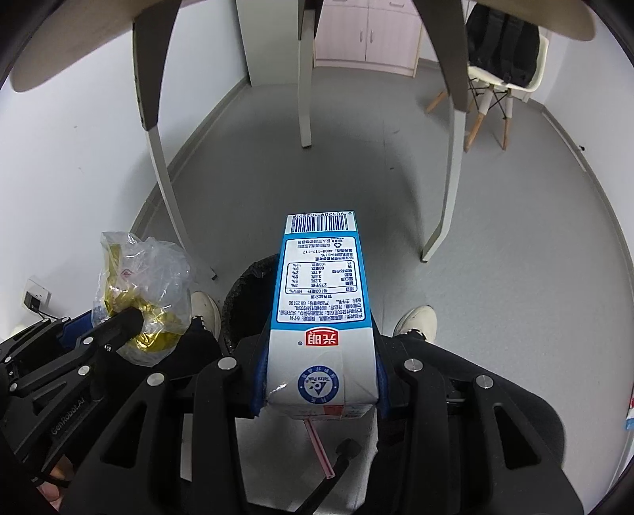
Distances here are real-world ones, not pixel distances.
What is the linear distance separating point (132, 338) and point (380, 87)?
1713 millimetres

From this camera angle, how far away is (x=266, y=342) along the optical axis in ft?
0.297

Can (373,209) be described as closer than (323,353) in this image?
No

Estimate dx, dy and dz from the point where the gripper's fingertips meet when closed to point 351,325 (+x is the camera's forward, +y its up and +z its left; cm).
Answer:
(-3.7, 1.0, -1.0)

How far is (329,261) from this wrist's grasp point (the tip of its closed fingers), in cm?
3.8

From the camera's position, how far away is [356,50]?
4.242ft

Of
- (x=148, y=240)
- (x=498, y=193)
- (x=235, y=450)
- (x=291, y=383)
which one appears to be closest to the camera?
(x=235, y=450)

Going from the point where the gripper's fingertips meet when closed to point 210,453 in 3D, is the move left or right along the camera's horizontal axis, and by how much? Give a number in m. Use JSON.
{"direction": "left", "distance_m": 0.028}

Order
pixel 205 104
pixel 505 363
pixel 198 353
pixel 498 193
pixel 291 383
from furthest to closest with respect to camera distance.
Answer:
pixel 205 104
pixel 498 193
pixel 505 363
pixel 198 353
pixel 291 383

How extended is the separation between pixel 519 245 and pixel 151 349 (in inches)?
42.42

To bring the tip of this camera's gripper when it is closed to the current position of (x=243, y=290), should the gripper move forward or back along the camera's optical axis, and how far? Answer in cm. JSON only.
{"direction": "forward", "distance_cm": 30.6}

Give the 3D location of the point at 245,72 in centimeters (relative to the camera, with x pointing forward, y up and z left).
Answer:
(127.2, 129.6, 54.2)

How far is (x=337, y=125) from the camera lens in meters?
1.040

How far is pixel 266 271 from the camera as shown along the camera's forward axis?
452 millimetres

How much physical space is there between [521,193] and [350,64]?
149.4 cm

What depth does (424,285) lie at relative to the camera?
0.678m

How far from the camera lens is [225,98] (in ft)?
3.815

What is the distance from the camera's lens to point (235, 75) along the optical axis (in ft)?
3.891

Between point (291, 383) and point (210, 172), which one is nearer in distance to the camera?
point (291, 383)

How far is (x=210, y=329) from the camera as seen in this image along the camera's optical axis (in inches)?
22.72

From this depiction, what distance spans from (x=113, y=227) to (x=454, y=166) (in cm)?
103.3

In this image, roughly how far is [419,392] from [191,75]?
53.96 inches

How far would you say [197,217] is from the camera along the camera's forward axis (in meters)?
0.818

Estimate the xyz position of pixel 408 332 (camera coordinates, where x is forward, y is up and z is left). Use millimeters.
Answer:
(543, -179, -205)

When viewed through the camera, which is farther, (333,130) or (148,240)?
(333,130)

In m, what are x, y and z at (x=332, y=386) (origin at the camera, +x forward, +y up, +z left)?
(0.076, -0.044, -0.003)

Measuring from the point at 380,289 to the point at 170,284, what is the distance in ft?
1.999
